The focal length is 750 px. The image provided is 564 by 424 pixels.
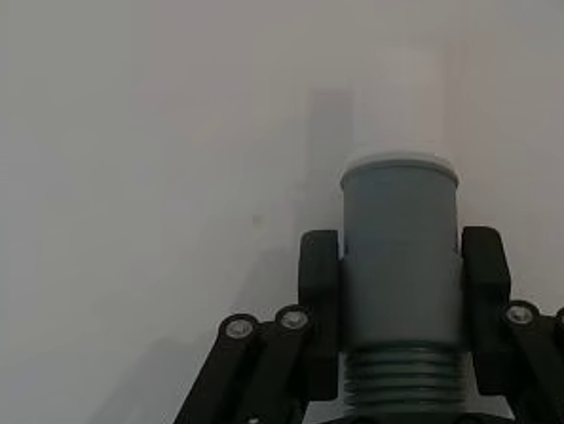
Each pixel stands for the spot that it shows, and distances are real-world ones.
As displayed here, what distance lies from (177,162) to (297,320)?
6.1cm

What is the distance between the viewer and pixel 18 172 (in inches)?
7.65

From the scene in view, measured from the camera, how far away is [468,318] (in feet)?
0.520

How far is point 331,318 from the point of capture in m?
0.157

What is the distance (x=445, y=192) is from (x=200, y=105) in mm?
71

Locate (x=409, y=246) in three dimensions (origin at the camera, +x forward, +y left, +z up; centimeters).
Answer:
(16.0, -2.8, -0.7)

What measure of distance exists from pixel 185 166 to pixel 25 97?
1.76 inches

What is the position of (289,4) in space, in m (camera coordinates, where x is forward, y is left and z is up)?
(0.207, -0.002, 0.058)

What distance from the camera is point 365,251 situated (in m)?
0.163

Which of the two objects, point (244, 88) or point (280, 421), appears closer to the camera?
point (280, 421)

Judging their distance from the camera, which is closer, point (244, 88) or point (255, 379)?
point (255, 379)

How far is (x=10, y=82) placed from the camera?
0.200 metres

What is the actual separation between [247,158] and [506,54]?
0.076m

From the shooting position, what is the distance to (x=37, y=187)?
0.635 ft

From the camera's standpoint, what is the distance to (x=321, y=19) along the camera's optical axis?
20.6 centimetres

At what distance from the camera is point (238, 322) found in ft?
0.520

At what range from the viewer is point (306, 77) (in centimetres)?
20.2

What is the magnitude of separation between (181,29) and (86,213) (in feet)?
0.183

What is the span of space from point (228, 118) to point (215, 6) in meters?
0.033

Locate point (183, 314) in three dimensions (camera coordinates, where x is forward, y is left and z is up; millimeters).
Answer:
(186, 23, -25)
